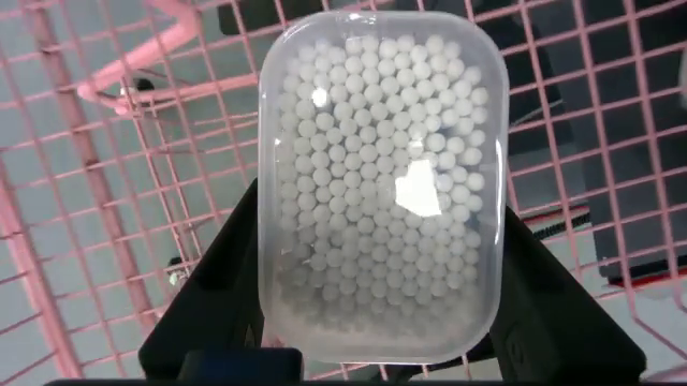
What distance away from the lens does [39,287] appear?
230mm

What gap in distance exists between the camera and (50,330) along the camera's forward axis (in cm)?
23.6

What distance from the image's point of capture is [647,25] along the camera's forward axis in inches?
10.96

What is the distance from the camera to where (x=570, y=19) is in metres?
0.29

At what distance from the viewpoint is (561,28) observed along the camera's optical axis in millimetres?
290

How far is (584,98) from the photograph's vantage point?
0.964 ft

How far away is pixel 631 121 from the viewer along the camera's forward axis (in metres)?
0.28

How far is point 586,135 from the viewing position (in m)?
0.30

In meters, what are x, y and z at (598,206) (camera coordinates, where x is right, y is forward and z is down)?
(0.222, 0.304, 0.008)

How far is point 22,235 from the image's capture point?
8.99 inches
